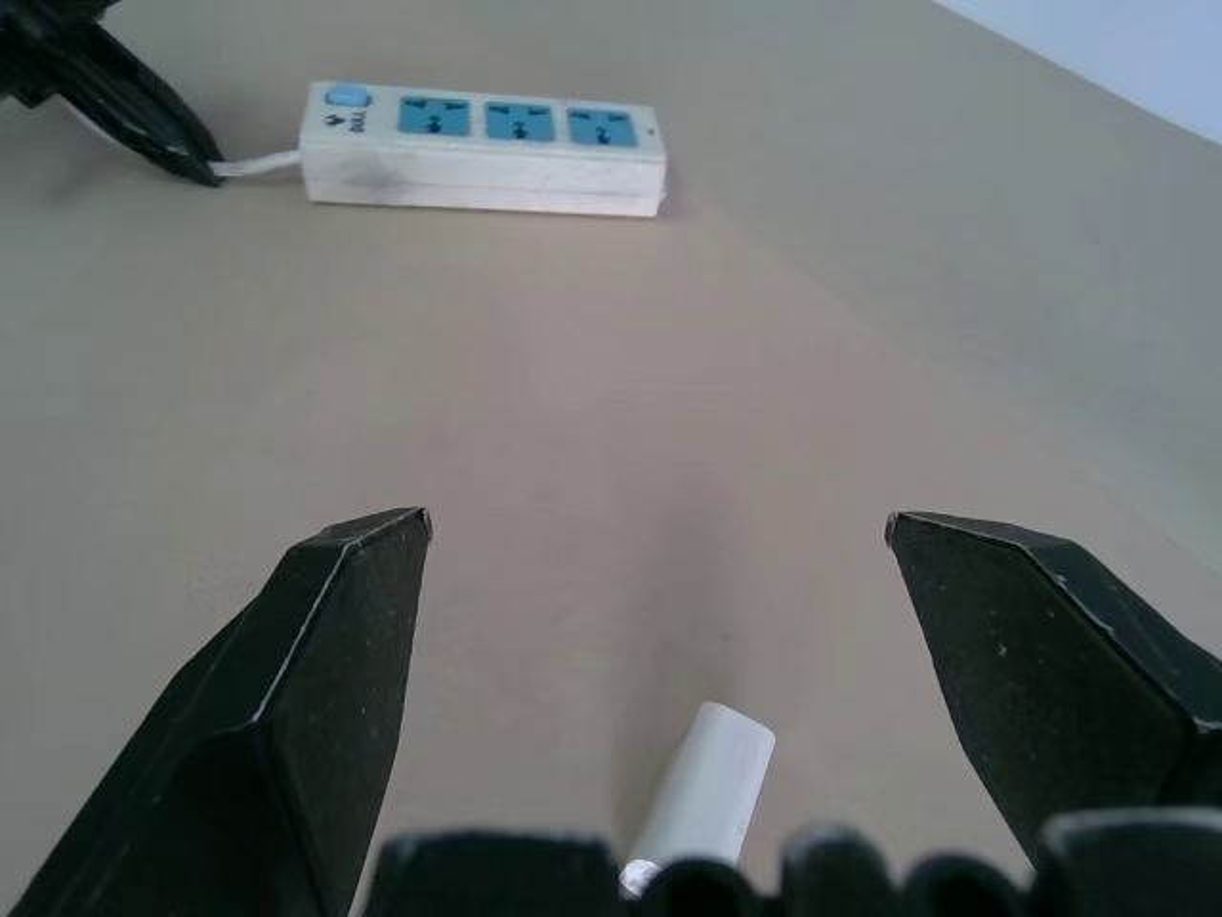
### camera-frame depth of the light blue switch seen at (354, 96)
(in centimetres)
37.3

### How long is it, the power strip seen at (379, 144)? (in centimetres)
17.6

